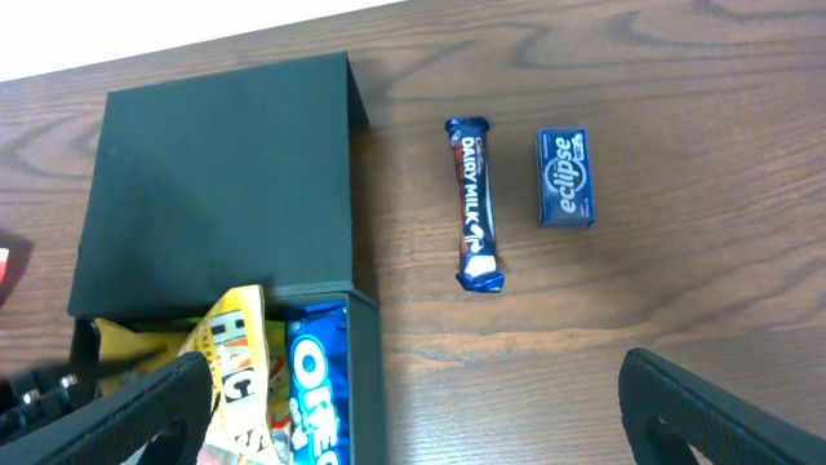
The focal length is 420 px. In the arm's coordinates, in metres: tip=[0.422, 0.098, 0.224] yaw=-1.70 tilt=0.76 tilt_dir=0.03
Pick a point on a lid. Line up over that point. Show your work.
Lid: at (220, 211)
Going straight down, the gripper lands at: (458, 374)
Gap right in the picture ≈ -0.157 m
Gap up in the picture ≈ 0.106 m
Picture right, in the arm's axes = (cos(yaw), sin(yaw)) = (cos(-1.70), sin(-1.70)) = (-0.129, -0.992)
Picture up, in the arm's axes = (-sin(yaw), cos(yaw)) = (0.992, -0.129)
Move = gap right * picture right + gap up * picture up = -0.157 * (-0.129, -0.992) + 0.106 * (0.992, -0.129) = (0.125, 0.142) m
Goal = tip + move = (0.422, 0.098) + (0.125, 0.142) = (0.547, 0.240) m
Length of the move = sqrt(0.125^2 + 0.142^2) = 0.189 m
Already lined up (within 0.02 m)? 0.189 >= 0.02, so no
